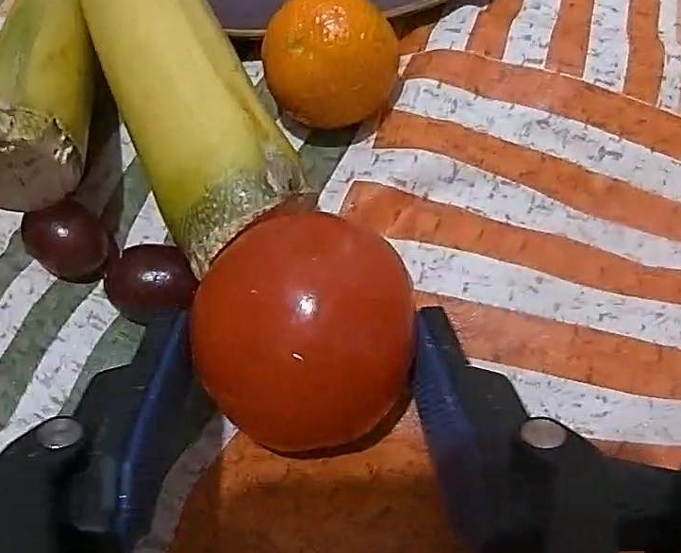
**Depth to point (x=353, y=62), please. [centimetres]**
13.6 centimetres

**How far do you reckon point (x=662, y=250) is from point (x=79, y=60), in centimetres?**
16.5 centimetres

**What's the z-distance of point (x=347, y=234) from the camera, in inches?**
4.2 inches

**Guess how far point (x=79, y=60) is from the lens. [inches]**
5.6 inches

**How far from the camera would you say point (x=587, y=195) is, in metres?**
0.143 metres

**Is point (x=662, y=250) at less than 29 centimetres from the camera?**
yes

